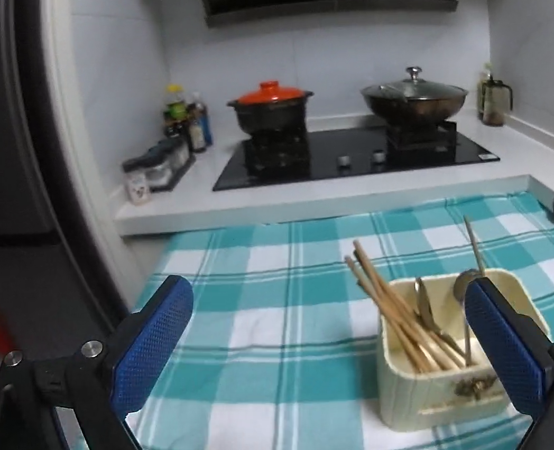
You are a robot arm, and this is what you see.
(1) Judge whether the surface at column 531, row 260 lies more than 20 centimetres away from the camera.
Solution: Yes
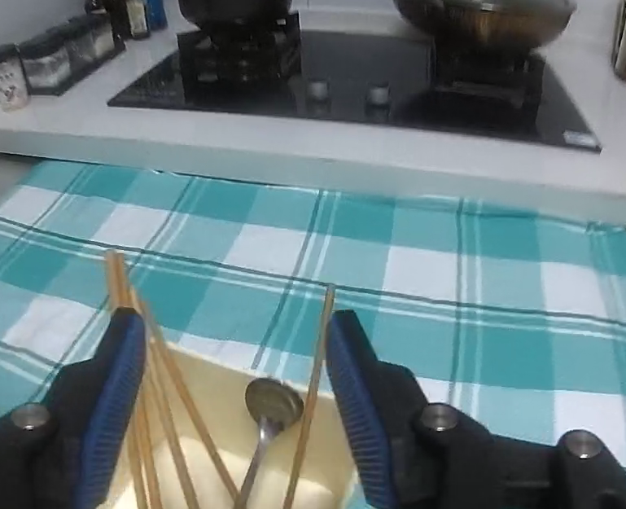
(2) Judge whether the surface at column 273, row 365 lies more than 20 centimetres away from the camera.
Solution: Yes
